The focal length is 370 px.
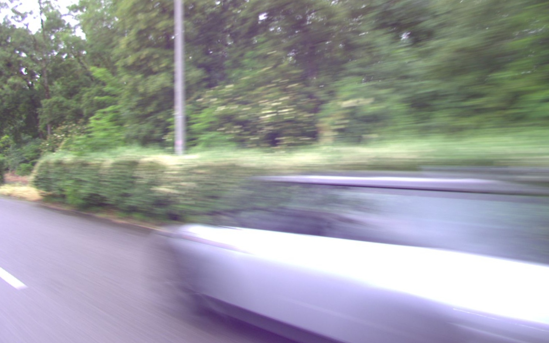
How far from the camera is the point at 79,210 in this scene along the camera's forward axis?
11.0 meters

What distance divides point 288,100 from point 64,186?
8.30 meters

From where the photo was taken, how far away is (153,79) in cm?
1761

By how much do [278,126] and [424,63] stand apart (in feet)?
19.2

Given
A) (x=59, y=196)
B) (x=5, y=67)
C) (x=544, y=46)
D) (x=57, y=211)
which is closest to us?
(x=544, y=46)

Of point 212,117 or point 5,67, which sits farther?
point 5,67

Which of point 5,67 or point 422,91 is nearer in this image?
point 422,91

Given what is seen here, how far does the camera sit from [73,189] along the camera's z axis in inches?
423

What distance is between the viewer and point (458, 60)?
10872mm

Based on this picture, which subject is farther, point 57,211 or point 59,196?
point 59,196

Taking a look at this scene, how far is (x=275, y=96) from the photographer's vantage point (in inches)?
574

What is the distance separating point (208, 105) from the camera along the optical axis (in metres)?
17.5

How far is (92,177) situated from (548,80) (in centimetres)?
1198

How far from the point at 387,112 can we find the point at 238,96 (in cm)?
785

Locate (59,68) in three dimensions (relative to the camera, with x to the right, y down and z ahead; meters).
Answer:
(-17.90, -8.30, 29.83)

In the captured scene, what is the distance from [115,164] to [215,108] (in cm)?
797

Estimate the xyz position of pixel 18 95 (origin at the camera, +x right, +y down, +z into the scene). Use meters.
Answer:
(-23.40, -6.74, 32.91)

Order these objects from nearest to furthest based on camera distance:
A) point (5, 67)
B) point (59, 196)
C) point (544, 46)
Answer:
point (544, 46) < point (59, 196) < point (5, 67)

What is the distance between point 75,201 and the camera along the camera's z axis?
1065cm

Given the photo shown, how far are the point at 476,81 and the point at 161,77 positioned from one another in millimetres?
13118

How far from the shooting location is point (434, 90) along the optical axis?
35.3 ft

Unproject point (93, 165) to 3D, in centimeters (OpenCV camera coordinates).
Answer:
(-489, -17, 988)

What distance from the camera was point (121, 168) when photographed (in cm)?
891
